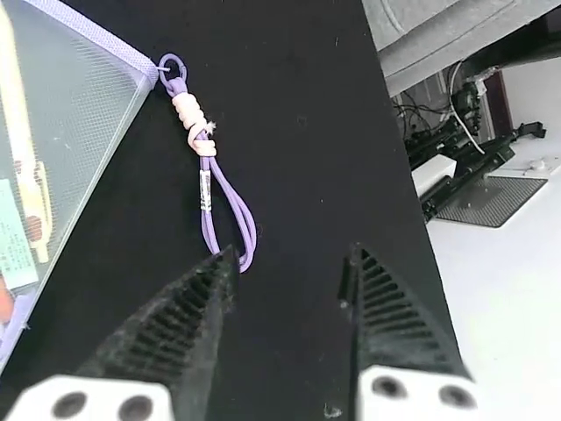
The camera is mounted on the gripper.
Operator: Find the distance between the spot at pixel x=22, y=25 and the camera. Give it in centimeters. Just the number.
Robot: 22.9
Operator: Calculate the distance from the spot at pixel x=22, y=25 to the spot at pixel x=305, y=172. Give it in centimeters. Just the number.
Robot: 21.6
Operator: If you measured straight from the spot at pixel x=107, y=324 to the spot at pixel x=146, y=164 with a ruler, what would you get, in centimeters? Just the number.
Robot: 11.1
Operator: From the camera's point of view, is the spot at pixel x=283, y=362 more than 70 centimeters away? True or false?
Robot: false
Operator: Estimate depth: the spot at pixel x=146, y=164. Give it in centimeters. Just the number.
Robot: 27.2
Operator: So how far away from us is the spot at pixel x=305, y=172 in this picture, in centimeters? Just the number.
Robot: 33.6
Operator: Determine whether the spot at pixel x=76, y=50 is positioned at a distance of less than 50 centimeters from the camera. True or false?
Robot: true
Operator: I'd like the distance from the camera to the spot at pixel x=46, y=352. Give it in centimeters. Just the number.
Robot: 24.9
